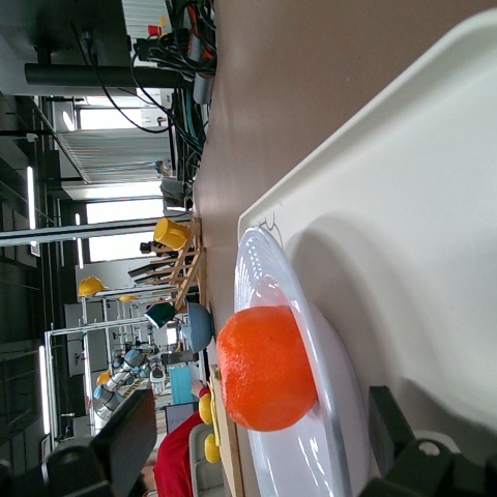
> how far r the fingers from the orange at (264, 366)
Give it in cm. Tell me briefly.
Distance is 5.6 centimeters.
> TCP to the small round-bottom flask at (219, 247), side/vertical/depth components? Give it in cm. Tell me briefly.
There isn't a small round-bottom flask in this view.
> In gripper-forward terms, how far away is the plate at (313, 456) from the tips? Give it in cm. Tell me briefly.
Approx. 9.2 centimeters.
